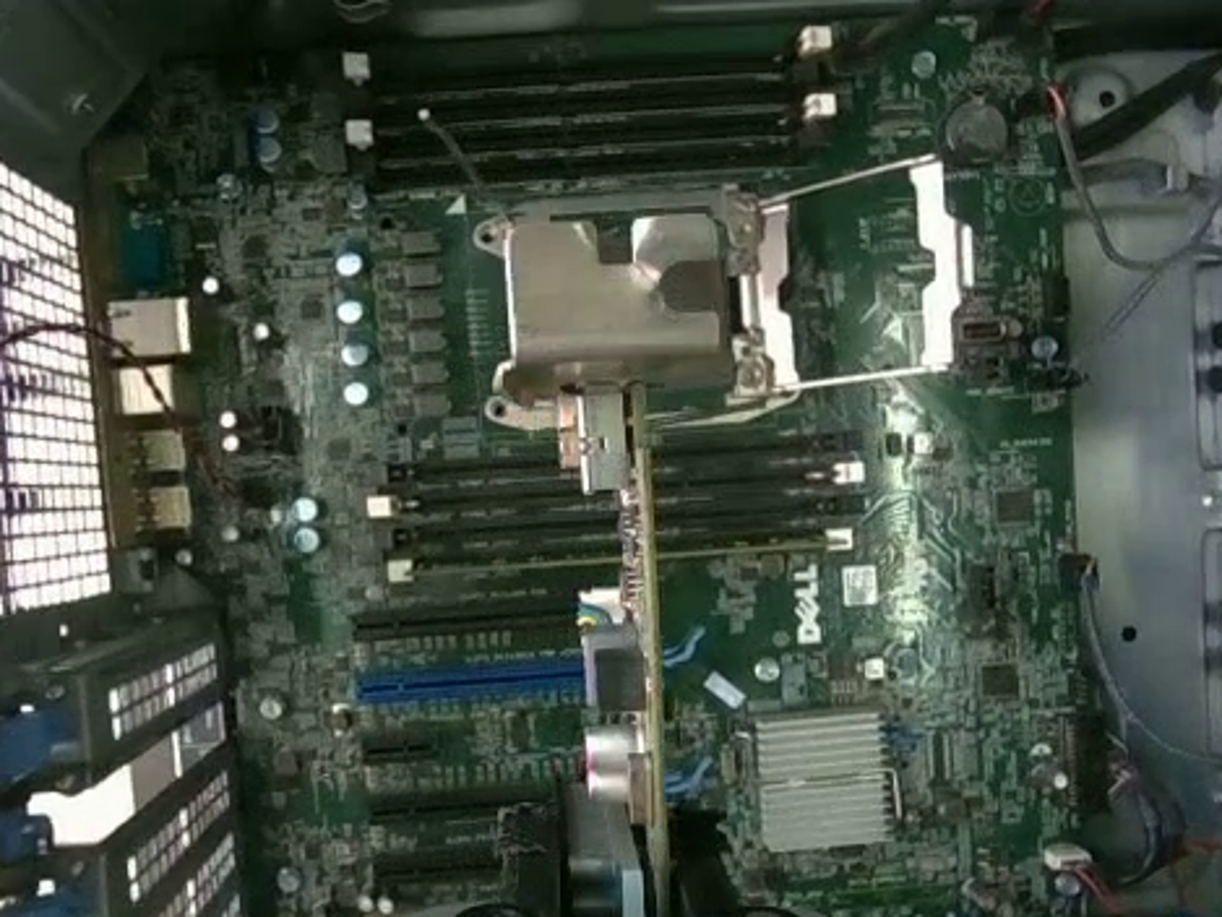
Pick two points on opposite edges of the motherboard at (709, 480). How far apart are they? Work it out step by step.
Physical span ≈ 30.5 cm
Edges: (132, 510), (1068, 462)
Span in the image = sqrt((1068 - 132)^2 + (510 - 462)^2) = 937 px
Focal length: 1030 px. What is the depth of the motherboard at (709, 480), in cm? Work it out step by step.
Distance from the camera = focal length * physical span / span in the image = 1030 * 30.5 / 937 = 33.5 cm
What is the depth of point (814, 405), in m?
0.337
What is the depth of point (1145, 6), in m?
0.339
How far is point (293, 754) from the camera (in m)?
0.338
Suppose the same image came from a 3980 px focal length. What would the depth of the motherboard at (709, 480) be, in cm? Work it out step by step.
Distance from the camera = focal length * physical span / span in the image = 3980 * 30.5 / 937 = 129.6 cm
